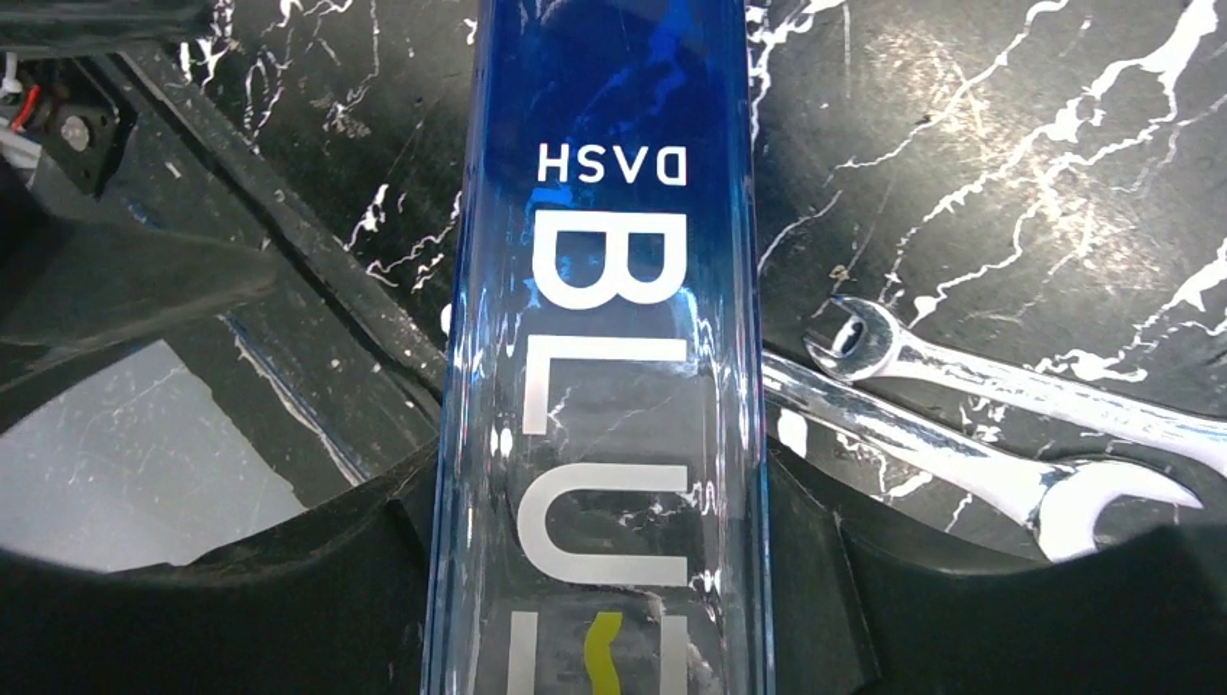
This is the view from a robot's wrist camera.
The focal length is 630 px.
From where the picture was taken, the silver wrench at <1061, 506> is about 22.0 cm away.
